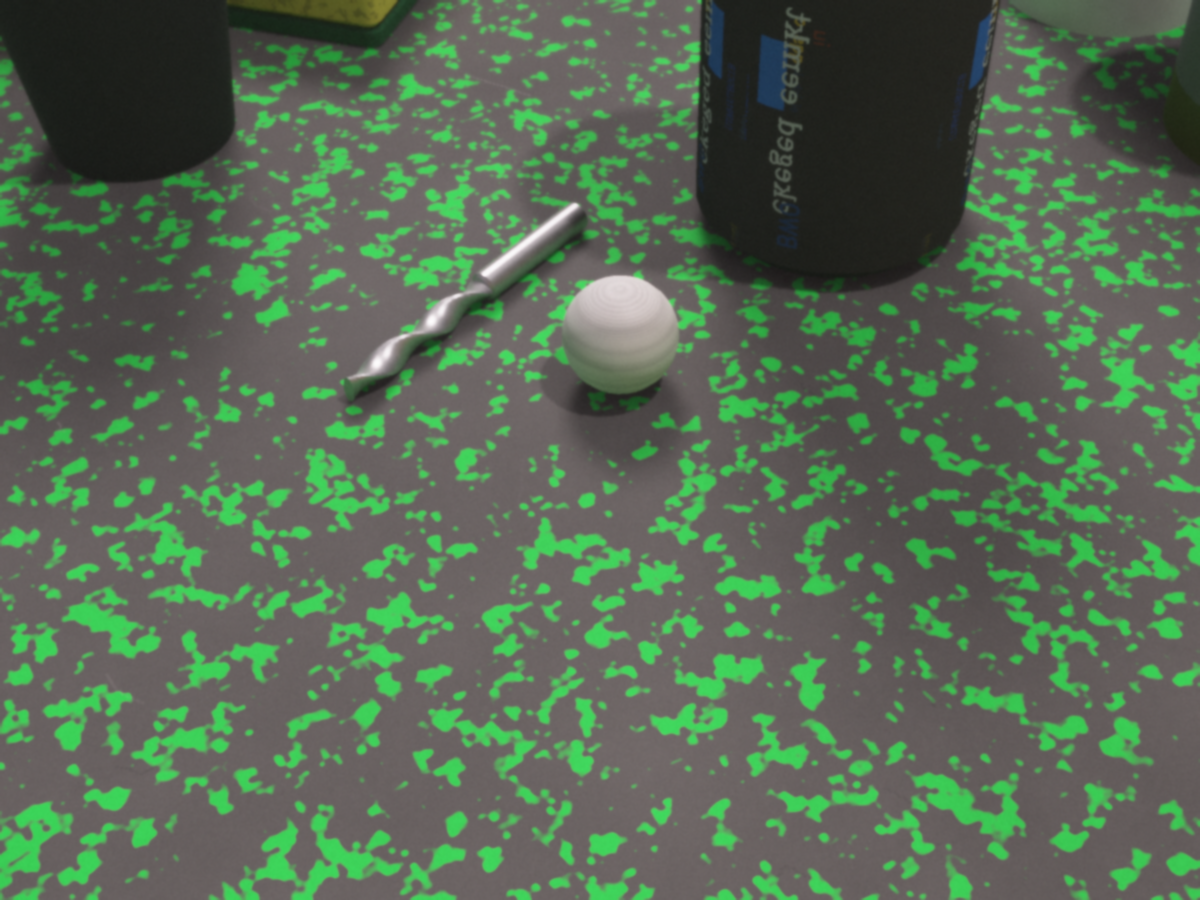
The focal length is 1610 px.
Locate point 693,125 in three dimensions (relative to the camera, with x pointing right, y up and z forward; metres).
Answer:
(0.025, 0.087, 0.431)

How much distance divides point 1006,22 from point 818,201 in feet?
0.467

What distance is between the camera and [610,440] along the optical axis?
1.134ft

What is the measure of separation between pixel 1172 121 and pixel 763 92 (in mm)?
135

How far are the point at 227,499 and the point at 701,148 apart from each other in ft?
0.456

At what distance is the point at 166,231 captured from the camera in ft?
1.318

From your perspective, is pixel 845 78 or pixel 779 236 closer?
pixel 845 78

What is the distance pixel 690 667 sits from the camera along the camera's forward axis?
0.990 feet

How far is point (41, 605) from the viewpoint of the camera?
1.035 ft

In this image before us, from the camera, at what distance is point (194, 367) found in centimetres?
36.5

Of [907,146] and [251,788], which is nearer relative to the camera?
[251,788]

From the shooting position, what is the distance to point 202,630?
1.018 feet

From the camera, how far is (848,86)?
1.116ft

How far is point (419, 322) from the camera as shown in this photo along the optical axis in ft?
1.207

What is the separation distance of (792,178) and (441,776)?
0.157m

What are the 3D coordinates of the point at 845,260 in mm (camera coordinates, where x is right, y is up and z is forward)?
(57, 44, 373)

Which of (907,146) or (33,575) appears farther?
(907,146)
